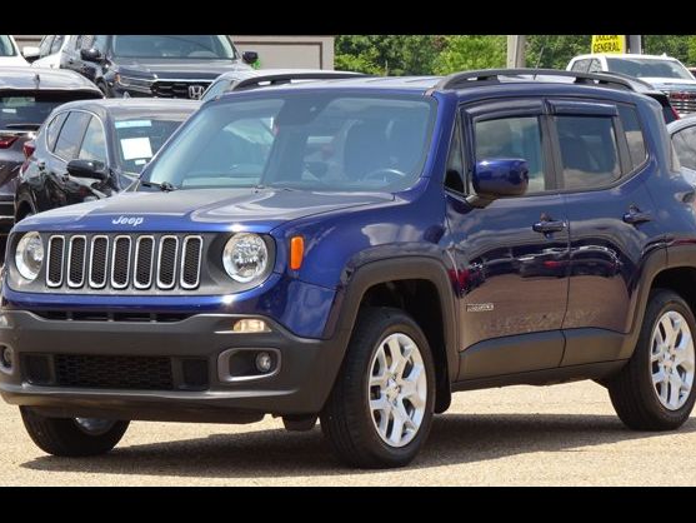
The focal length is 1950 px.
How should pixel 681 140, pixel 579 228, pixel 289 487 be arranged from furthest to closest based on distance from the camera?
pixel 681 140
pixel 579 228
pixel 289 487

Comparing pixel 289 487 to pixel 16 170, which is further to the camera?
pixel 16 170

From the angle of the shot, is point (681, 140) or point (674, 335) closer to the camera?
point (674, 335)

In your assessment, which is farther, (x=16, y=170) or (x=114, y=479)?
(x=16, y=170)

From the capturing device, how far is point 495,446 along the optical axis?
10.0 meters

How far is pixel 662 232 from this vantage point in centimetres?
1075

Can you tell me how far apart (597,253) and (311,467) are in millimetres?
2182

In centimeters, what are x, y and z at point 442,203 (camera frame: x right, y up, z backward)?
(45, 28, -925)

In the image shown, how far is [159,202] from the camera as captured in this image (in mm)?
9037

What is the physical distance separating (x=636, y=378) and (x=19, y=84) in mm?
12218

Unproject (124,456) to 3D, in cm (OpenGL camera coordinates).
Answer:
(-111, -96, -968)

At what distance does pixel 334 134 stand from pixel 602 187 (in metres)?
1.72

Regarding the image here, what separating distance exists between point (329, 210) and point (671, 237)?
288cm

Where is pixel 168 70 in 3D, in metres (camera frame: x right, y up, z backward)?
(-2.15, 2.28, -23.34)

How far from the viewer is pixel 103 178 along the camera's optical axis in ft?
44.5

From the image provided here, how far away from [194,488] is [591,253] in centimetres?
312

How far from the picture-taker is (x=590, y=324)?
10.2 metres

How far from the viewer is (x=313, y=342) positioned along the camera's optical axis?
27.5 ft

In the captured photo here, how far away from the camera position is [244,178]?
9.58 metres

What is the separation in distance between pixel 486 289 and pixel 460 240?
12.2 inches

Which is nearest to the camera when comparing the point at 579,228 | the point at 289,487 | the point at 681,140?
the point at 289,487

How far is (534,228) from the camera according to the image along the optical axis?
9729 mm

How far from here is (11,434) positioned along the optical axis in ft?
34.4
